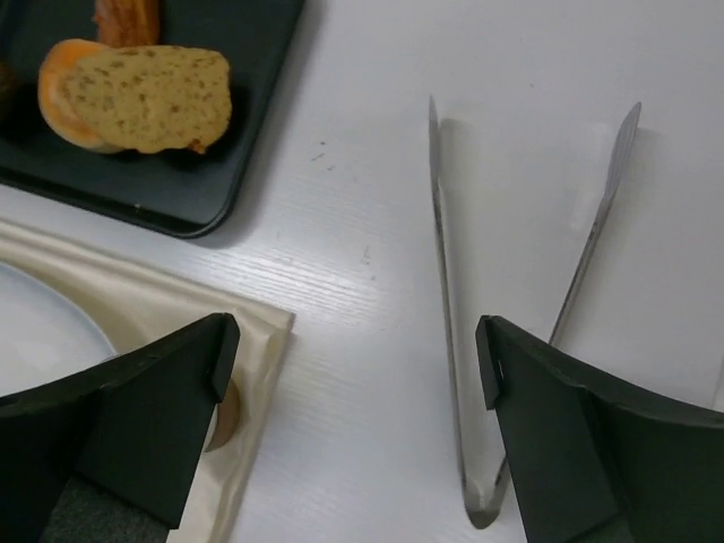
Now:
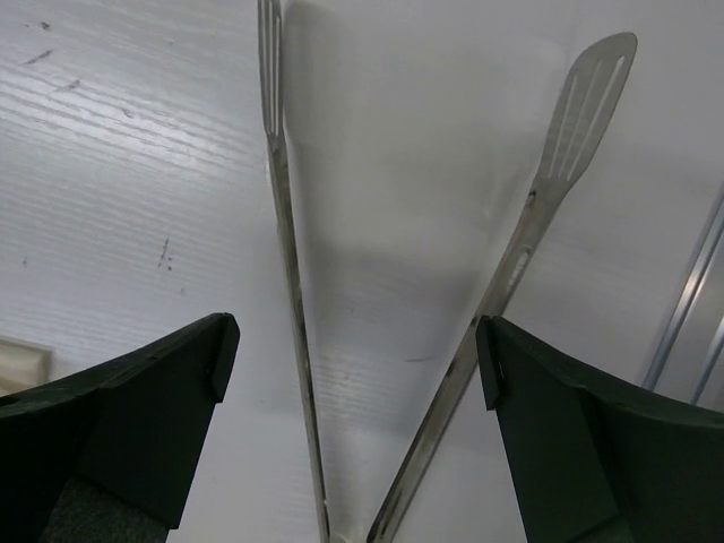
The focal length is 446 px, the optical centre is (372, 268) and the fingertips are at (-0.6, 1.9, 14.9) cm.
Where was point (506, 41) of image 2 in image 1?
[569, 125]
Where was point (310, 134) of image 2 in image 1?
[454, 184]
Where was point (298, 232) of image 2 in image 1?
[446, 241]
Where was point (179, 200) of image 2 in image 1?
[377, 223]
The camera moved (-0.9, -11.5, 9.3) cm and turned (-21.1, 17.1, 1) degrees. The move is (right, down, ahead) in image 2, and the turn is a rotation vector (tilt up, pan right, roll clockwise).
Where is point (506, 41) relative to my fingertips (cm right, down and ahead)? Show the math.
Same point in image 1: (569, 125)
Lens distortion: small
With the camera's turn undone = (569, 125) rotated by (21.1, -17.1, -1) degrees = (443, -70)
Shift in y = -70 - 41 = -111 px
Pixels from centre = -70 - 268 = -338 px
Depth = (focal length × move down - pixels from centre × move ahead) / shift = (446 × (-11.5) - (-338) × 9.3) / (-111) = (-5129 - (-3143.4)) / (-111) = -1985.6 / (-111) = 17.9 cm
Right of the camera ≈ 5.5 cm
Down from the camera ≈ -9.2 cm
From the fingertips = (right, down, depth) - fingertips = (5.5, -9.2, 17.9) - (-0.6, 1.9, 14.9) = (6.1, -11.1, 3.0) cm
Between the fingers? no
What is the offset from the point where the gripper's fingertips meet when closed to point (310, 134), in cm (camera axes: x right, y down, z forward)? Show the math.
Same point in image 1: (454, 184)
Lens distortion: small
With the camera's turn undone = (454, 184) rotated by (21.1, -17.1, -1) degrees = (317, -8)
Shift in y = -8 - 134 = -142 px
Pixels from centre = -8 - 268 = -276 px
Depth = (focal length × move down - pixels from centre × move ahead) / shift = (446 × (-11.5) - (-276) × 9.3) / (-142) = (-5129 - (-2566.8)) / (-142) = -2562.2 / (-142) = 18.0 cm
Right of the camera = (x - centre x) × depth / focal length = (310 - 372) × 18.0 / 446 = -2.5 cm
Down from the camera = (y - centre y) × depth / focal length = (134 - 268) × 18.0 / 446 = -5.4 cm
From the fingertips = (right, down, depth) - fingertips = (-2.5, -5.4, 18.0) - (-0.6, 1.9, 14.9) = (-1.9, -7.3, 3.1) cm
Between the fingers? no
